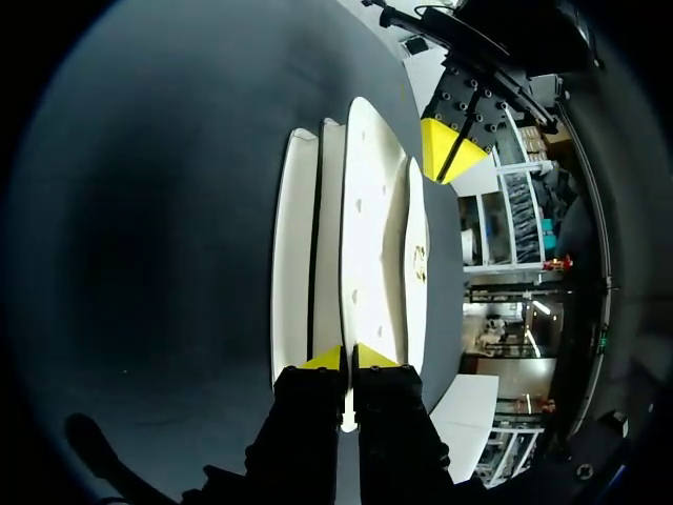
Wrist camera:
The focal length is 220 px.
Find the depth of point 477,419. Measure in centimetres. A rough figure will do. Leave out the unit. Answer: 32
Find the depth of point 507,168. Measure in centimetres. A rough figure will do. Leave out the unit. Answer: 203
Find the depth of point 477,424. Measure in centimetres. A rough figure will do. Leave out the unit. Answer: 30
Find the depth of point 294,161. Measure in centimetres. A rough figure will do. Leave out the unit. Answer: 14
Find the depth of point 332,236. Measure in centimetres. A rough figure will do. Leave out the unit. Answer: 11
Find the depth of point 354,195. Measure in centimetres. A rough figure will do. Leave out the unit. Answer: 12
